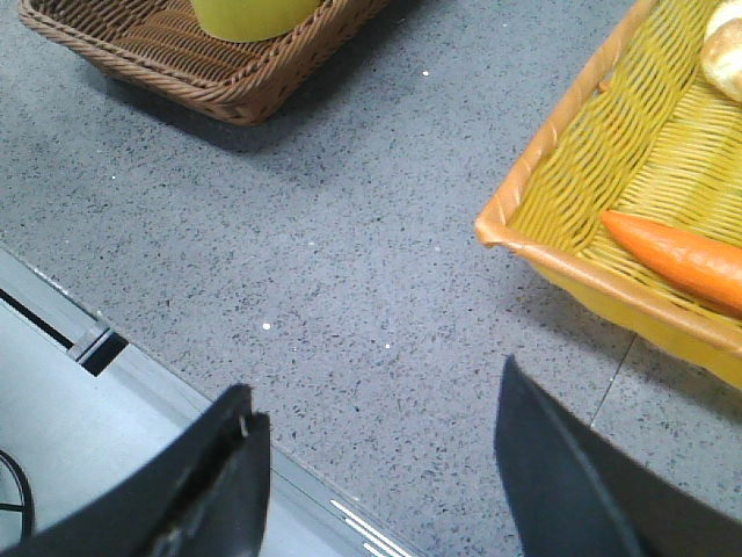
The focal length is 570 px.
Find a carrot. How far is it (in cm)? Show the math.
Location: (702, 266)
Endpoints: (665, 279), (686, 231)
Size in pixels = √((686 − 665)² + (279 − 231)²) = 52 px
Physical size ≈ 2.6 cm
Depth = focal length × physical size / size in pixels = 570 × 2.6 / 52 = 28.5 cm
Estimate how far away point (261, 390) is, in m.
0.312
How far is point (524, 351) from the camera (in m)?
0.308
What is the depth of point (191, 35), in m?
0.491
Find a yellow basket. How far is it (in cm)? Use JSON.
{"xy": [640, 139], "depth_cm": 35.6}
